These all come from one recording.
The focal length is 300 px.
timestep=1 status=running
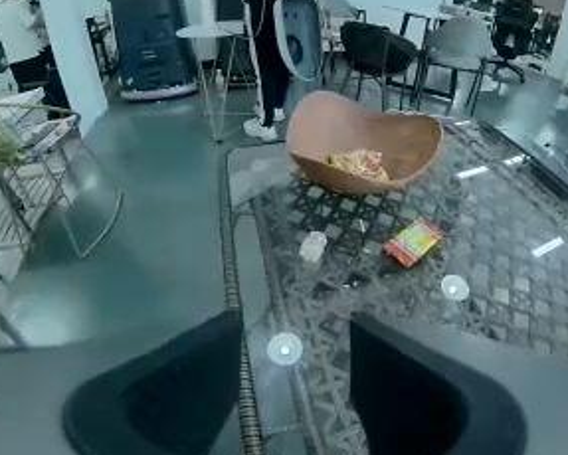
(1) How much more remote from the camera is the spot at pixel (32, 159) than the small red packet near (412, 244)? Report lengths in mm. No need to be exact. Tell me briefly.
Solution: Just about 532 mm.
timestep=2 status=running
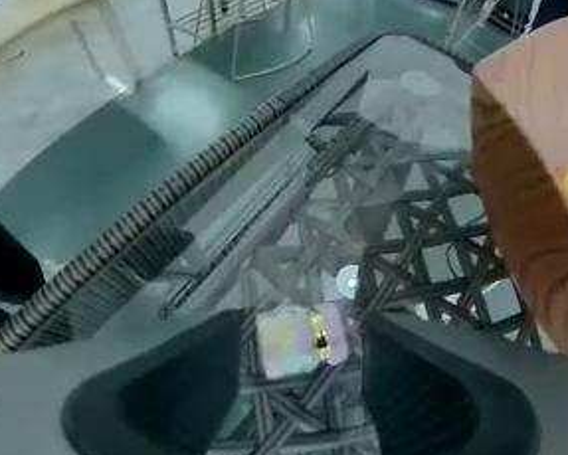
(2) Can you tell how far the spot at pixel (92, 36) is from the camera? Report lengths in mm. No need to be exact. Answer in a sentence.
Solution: I'd estimate 1342 mm.
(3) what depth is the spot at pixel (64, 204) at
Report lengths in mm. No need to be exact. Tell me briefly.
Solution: About 883 mm from the camera.
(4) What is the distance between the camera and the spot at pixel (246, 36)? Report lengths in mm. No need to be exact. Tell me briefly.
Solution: Estimated at 1286 mm.
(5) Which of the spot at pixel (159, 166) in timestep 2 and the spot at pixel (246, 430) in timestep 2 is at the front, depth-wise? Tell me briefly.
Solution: Looks like the spot at pixel (246, 430) in timestep 2.
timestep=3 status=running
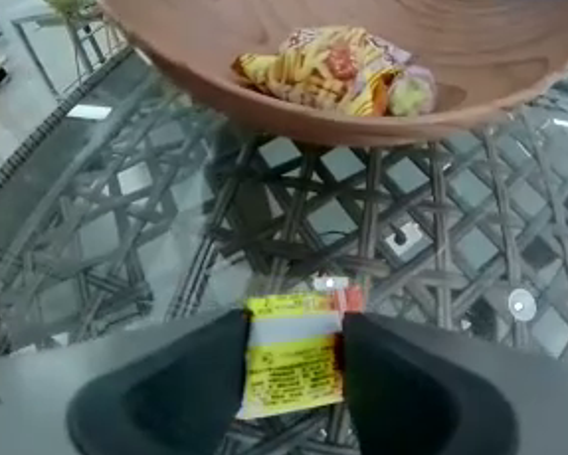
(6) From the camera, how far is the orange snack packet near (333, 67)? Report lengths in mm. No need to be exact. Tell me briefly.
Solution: Roughly 135 mm.
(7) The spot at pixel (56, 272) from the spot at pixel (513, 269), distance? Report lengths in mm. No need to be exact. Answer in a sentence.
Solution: That's roughly 256 mm.
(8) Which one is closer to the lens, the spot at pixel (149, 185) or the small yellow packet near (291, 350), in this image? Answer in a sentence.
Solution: The small yellow packet near (291, 350) sits closer.
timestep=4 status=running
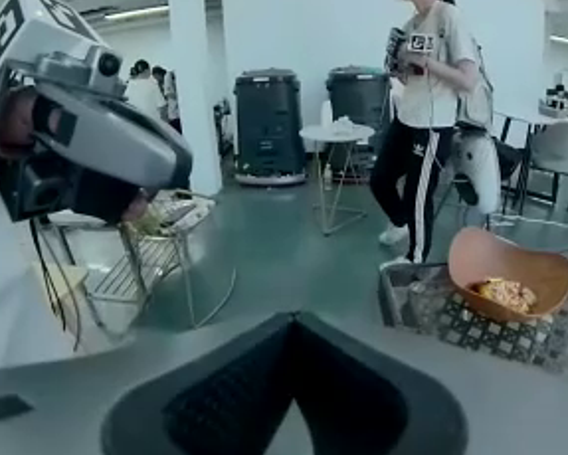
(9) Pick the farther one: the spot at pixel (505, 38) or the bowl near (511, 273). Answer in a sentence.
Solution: My answer is the spot at pixel (505, 38).
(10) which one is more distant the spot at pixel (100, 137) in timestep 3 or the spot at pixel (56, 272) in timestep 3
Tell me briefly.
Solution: Farther: the spot at pixel (100, 137) in timestep 3
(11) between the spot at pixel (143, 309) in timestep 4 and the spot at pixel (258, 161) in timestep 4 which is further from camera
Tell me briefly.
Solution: the spot at pixel (258, 161) in timestep 4
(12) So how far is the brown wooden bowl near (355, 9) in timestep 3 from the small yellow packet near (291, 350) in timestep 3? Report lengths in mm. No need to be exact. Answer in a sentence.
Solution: They're about 235 mm apart.
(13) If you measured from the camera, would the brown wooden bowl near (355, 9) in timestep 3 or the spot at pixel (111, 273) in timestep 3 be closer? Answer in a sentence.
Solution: That would be the spot at pixel (111, 273) in timestep 3.
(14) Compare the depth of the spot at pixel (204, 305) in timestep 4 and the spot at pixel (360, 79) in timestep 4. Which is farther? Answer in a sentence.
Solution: The spot at pixel (360, 79) in timestep 4 is the more distant one.
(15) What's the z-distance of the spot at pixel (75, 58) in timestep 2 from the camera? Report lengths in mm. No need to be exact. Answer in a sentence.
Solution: The depth is 1289 mm.
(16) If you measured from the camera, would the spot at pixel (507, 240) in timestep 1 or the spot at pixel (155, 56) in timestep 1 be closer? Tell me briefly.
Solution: Should be the spot at pixel (507, 240) in timestep 1.
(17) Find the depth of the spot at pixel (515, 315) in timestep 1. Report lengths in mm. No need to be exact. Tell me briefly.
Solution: Approximately 307 mm.
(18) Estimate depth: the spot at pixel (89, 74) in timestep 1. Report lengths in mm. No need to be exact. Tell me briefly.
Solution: Close to 1910 mm.
